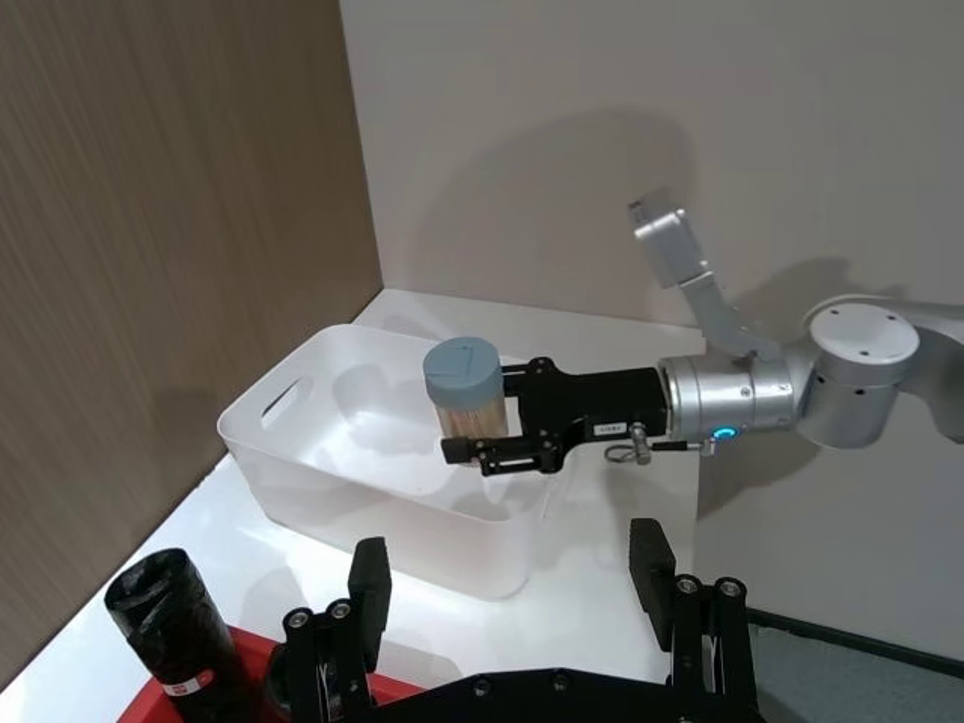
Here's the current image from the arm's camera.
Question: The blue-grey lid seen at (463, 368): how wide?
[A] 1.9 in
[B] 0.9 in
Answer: [A] 1.9 in

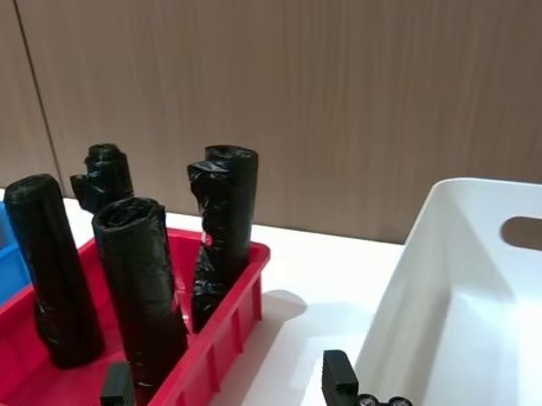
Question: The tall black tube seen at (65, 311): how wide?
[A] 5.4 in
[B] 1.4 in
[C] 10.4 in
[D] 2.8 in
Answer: [B] 1.4 in

